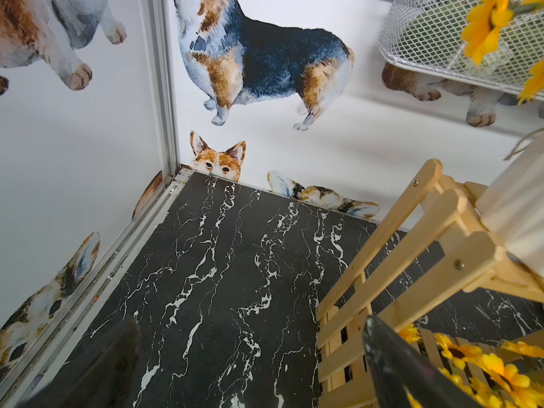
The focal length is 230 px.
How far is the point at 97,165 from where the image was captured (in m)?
0.349

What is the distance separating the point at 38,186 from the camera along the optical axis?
0.848 feet

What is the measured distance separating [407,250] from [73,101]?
42.1 cm

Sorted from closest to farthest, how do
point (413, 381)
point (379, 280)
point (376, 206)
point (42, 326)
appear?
point (413, 381) → point (379, 280) → point (42, 326) → point (376, 206)

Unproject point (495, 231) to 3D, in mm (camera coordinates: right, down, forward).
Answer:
(156, 18, 176)

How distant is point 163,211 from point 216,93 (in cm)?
26.5

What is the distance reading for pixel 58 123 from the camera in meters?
0.264

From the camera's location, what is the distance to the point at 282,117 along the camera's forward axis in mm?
493

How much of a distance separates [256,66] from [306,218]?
325 millimetres

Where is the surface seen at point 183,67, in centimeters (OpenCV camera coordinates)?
(-18.5, -26.5, 45.3)

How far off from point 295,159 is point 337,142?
0.329 ft

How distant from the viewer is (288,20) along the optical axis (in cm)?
38.7

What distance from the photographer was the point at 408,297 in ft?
0.649

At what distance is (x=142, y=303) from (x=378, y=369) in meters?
0.366

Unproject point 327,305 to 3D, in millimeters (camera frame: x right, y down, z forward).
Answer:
(84, 147, 364)

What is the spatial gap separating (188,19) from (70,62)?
22.9 cm

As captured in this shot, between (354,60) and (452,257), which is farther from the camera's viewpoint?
(354,60)

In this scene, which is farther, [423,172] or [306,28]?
[306,28]

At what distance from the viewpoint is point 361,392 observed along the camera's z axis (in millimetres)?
240

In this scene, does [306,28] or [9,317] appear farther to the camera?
[306,28]

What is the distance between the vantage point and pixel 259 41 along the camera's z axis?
1.351 ft

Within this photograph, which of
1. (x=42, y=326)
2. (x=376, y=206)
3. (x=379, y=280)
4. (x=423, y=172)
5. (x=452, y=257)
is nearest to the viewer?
(x=452, y=257)

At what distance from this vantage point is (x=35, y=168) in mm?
249
